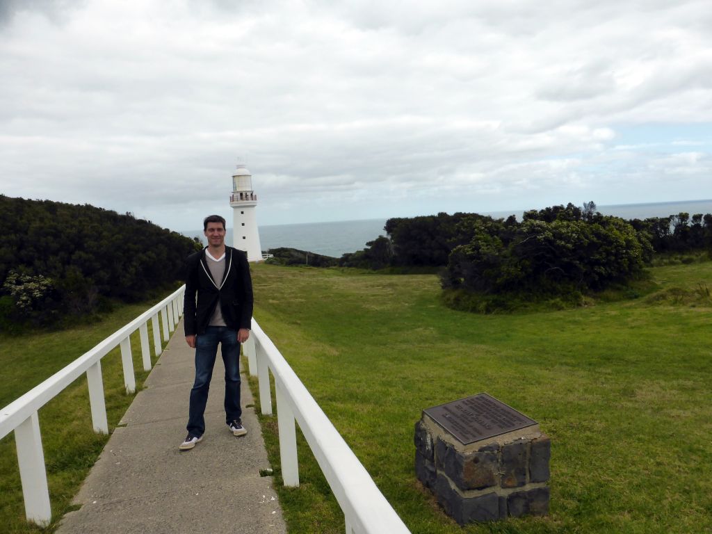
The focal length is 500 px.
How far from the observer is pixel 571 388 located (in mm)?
8539

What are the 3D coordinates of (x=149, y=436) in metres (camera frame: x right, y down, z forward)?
(-2.14, 1.75, 5.19)

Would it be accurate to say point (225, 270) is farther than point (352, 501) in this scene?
Yes

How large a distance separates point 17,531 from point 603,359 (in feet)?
34.7

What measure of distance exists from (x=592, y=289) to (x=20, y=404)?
1967 centimetres

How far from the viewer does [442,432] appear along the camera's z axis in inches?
164

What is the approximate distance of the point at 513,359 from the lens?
11.6 metres

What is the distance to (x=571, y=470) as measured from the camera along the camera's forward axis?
200 inches

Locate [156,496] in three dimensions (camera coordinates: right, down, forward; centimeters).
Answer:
(-155, 179, 390)

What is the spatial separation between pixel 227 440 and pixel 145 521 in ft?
4.53

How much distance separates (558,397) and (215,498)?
234 inches

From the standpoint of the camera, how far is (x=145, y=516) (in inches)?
142

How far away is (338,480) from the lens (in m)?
2.34

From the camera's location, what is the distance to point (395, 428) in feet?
20.1

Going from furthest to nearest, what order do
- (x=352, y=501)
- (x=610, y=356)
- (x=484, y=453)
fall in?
(x=610, y=356) → (x=484, y=453) → (x=352, y=501)

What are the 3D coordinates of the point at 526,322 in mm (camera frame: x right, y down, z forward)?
(5575, 1828, 16359)

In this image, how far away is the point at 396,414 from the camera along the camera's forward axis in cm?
679

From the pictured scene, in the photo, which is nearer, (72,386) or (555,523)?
(555,523)

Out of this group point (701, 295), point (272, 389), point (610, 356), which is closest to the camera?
point (272, 389)

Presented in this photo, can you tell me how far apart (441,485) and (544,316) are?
555 inches

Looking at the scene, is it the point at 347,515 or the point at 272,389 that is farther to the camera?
the point at 272,389

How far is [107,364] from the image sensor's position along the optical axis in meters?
9.68

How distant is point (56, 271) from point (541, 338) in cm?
1619
